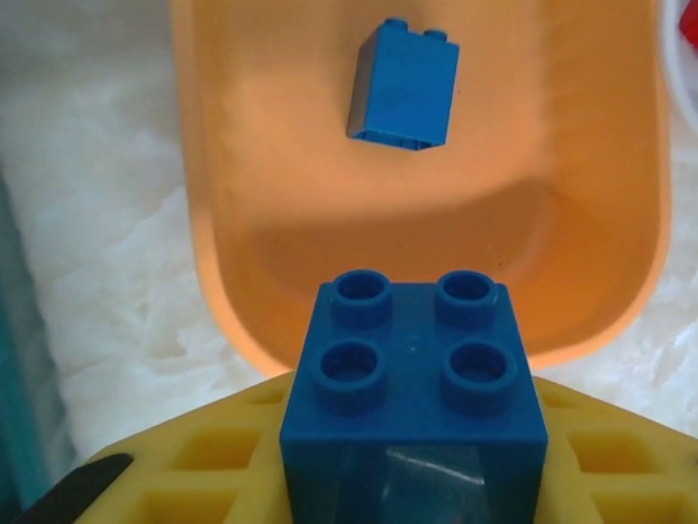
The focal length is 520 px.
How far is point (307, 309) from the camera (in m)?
0.203
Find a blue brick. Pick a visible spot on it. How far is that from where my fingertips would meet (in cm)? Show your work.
Where the fingertips would meet: pixel (414, 402), depth ≈ 9.4 cm
Blue brick: pixel (413, 425), depth ≈ 5.9 cm
Forward = object depth − fingertip depth = 5.9 − 9.4 = -3.5 cm
Right of the fingertips ≈ 0.0 cm
Down from the fingertips ≈ -1.0 cm
Total distance = √(forward² + right² + down²) = √((-3.5)² + 0.0² + (-1.0)²) = 3.6 cm
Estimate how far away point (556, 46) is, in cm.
23.1
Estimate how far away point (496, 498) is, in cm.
6.3
